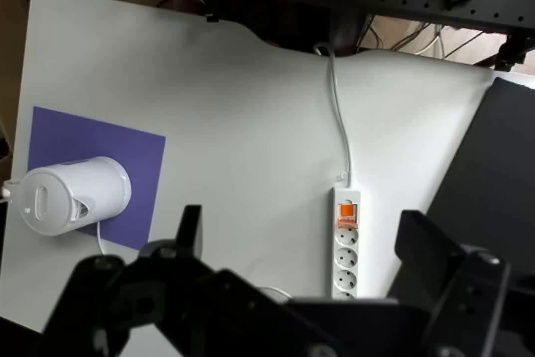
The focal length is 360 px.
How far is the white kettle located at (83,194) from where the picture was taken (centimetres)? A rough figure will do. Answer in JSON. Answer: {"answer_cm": 64}
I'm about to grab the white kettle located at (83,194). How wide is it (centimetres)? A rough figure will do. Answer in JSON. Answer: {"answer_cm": 12}
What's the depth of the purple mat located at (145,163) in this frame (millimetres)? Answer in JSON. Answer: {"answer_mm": 775}
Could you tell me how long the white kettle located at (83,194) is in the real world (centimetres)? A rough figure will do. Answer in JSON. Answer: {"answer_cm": 22}
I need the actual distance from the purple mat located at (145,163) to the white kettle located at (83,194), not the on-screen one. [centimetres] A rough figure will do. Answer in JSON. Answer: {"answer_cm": 16}
